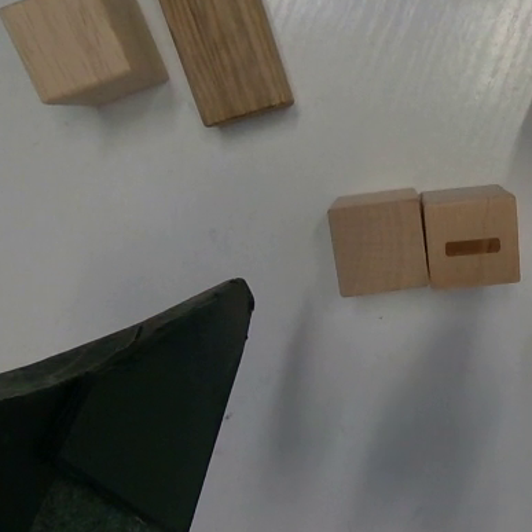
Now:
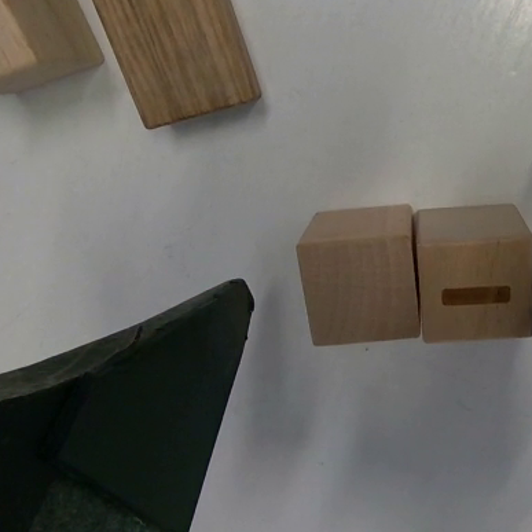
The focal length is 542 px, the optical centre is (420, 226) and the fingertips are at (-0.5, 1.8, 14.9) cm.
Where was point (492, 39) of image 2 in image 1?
[474, 53]
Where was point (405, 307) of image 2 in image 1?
[416, 260]
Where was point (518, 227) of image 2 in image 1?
[503, 193]
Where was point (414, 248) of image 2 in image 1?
[422, 210]
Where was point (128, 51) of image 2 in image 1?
[194, 66]
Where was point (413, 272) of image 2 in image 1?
[421, 230]
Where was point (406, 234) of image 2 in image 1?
[415, 198]
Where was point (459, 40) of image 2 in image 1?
[449, 55]
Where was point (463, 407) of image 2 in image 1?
[466, 369]
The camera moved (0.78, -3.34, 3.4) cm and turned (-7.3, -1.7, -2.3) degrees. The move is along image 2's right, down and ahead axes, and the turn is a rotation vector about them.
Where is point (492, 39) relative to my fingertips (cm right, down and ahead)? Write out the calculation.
Same point in image 1: (474, 53)
Lens distortion: small
Corrected for the turn = (474, 53) rotated by (7.3, 1.7, 2.3) degrees = (502, -25)
Parallax in y = -25 - 39 = -64 px
Pixels from centre = -25 - 226 = -251 px
Depth = (focal length * move down - pixels from centre * move ahead) / parallax = (542 * (-3.34) - (-251) * 3.4) / (-64) = (-1810.28 - (-853.4)) / (-64) = -956.88 / (-64) = 15.0 cm
Right of the camera = (x - centre x) * depth / focal length = (492 - 420) * 15.0 / 542 = 2.0 cm
Down from the camera = (y - centre y) * depth / focal length = (39 - 226) * 15.0 / 542 = -5.2 cm
Offset = (right, down, depth) - fingertips = (2.0, -5.2, 15.0) - (-0.5, 1.8, 14.9) = (2.5, -7.0, 0.1) cm
Between the fingers? no
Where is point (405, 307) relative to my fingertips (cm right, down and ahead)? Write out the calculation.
Same point in image 1: (416, 260)
Lens distortion: small
Corrected for the turn = (416, 260) rotated by (7.3, 1.7, 2.3) degrees = (432, 191)
Parallax in y = 191 - 307 = -116 px
Pixels from centre = 191 - 226 = -35 px
Depth = (focal length * move down - pixels from centre * move ahead) / parallax = (542 * (-3.34) - (-35) * 3.4) / (-116) = (-1810.28 - (-119)) / (-116) = -1691.28 / (-116) = 14.6 cm
Right of the camera = (x - centre x) * depth / focal length = (405 - 420) * 14.6 / 542 = -0.4 cm
Down from the camera = (y - centre y) * depth / focal length = (307 - 226) * 14.6 / 542 = 2.2 cm
Offset = (right, down, depth) - fingertips = (-0.4, 2.2, 14.6) - (-0.5, 1.8, 14.9) = (0.1, 0.4, -0.3) cm
Between the fingers? yes
